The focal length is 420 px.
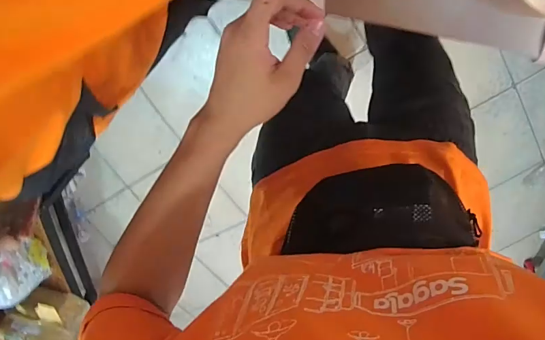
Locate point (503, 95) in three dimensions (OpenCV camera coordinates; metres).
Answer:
(0.822, -0.246, 1.318)

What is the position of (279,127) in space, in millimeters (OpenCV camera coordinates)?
(12, -74, 720)

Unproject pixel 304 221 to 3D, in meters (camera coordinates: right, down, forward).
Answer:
(0.035, 0.059, 0.473)

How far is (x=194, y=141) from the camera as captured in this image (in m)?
0.38

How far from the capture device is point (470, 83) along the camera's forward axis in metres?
1.32

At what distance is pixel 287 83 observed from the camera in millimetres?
347

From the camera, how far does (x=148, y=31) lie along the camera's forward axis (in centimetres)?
51.2

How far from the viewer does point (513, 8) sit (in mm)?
413

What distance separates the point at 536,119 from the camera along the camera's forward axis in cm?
133.2

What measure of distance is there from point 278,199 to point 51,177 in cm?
29.7

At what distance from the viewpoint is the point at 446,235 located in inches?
16.51

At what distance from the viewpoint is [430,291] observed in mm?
283

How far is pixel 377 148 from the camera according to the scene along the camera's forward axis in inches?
22.30
